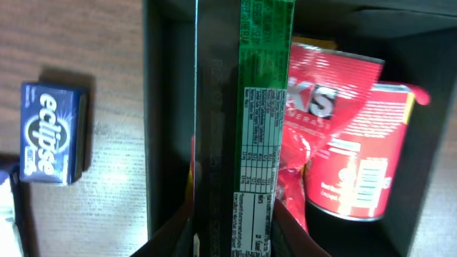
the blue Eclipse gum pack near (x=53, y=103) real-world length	8 centimetres.
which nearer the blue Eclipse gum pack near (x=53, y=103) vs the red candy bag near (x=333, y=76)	The red candy bag.
